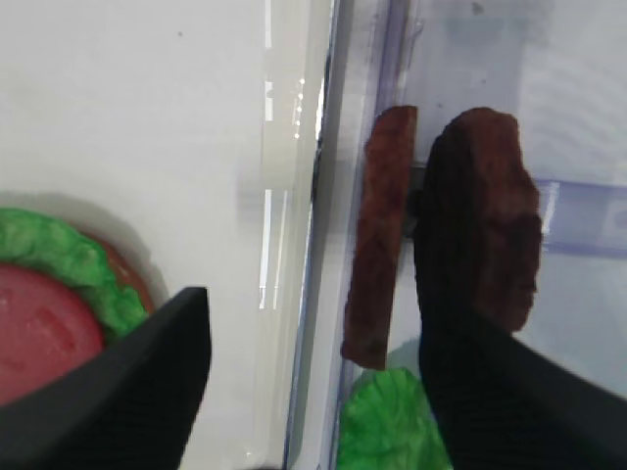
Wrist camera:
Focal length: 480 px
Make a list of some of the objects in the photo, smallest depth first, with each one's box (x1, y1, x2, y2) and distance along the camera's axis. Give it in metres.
brown meat patty: [414, 108, 542, 332], 0.132 m
green lettuce: [0, 209, 147, 343], 0.203 m
clear plastic container: [318, 0, 627, 436], 0.204 m
red tomato slice: [0, 263, 104, 406], 0.204 m
clear plastic container: [0, 0, 330, 470], 0.210 m
green lettuce: [337, 368, 452, 470], 0.233 m

